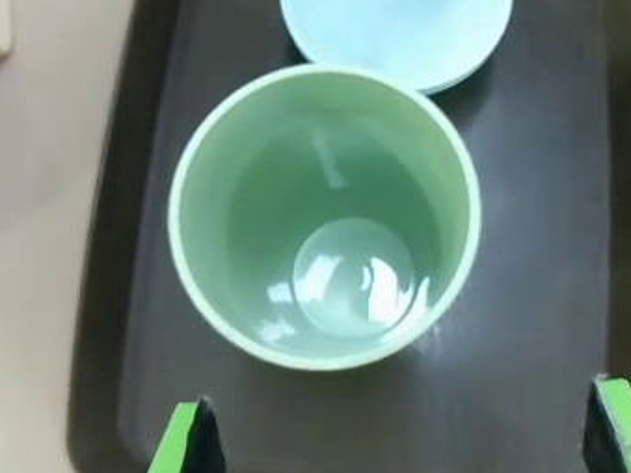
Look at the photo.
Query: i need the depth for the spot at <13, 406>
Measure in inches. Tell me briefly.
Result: It's about 13.9 in away.
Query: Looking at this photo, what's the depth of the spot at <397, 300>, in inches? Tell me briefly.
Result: Depth: 13.3 in.
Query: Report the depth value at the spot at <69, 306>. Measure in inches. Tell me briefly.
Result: About 14.2 in from the camera.
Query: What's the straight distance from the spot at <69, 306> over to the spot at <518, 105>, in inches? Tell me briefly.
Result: Looks like 10.7 in.
